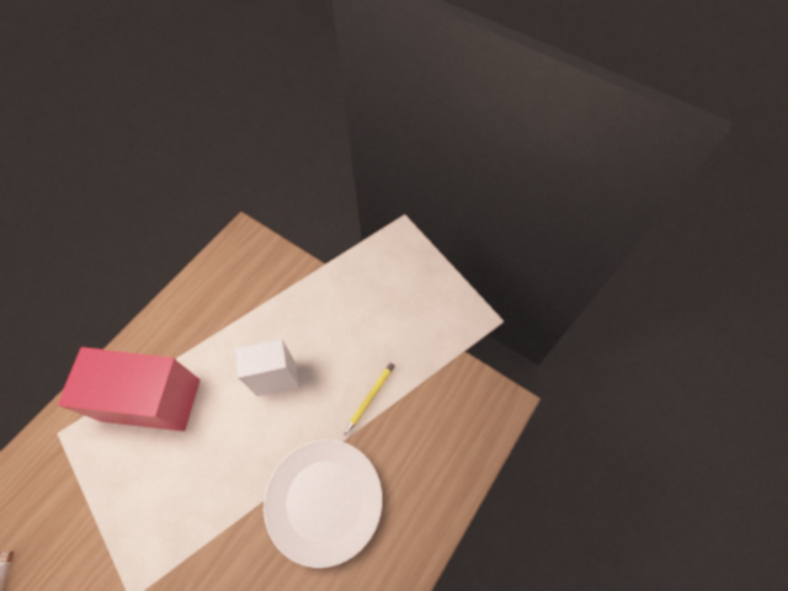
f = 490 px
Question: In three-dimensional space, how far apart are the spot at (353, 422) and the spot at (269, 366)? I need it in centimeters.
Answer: 14.7

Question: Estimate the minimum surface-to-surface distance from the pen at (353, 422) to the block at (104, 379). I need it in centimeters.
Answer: 22.5

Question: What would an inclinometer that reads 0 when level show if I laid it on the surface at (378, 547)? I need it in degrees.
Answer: 0

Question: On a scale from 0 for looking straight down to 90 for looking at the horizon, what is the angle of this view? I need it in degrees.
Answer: 26

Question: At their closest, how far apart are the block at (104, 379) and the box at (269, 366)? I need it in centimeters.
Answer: 7.8

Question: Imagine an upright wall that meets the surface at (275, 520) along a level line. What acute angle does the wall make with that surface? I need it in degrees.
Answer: 62

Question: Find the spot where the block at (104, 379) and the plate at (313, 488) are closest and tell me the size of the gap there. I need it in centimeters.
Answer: 14.6

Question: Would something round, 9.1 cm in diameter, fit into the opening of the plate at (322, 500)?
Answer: yep

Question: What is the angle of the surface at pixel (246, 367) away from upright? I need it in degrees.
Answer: 89

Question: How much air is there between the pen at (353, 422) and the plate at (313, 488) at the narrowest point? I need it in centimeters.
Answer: 1.4

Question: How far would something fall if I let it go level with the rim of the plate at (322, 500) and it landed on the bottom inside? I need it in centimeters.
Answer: 1.3

